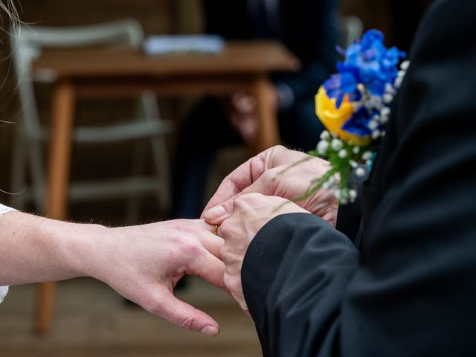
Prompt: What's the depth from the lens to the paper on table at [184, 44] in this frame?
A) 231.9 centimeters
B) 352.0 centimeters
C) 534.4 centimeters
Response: B)

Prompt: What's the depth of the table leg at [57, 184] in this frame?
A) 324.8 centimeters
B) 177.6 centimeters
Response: A)

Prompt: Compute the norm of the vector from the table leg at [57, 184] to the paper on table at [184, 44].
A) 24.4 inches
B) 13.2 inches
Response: A)

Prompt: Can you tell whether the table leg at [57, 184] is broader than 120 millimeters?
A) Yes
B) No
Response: B)

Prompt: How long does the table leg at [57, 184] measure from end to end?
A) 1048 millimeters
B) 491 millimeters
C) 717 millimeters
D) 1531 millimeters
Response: C)

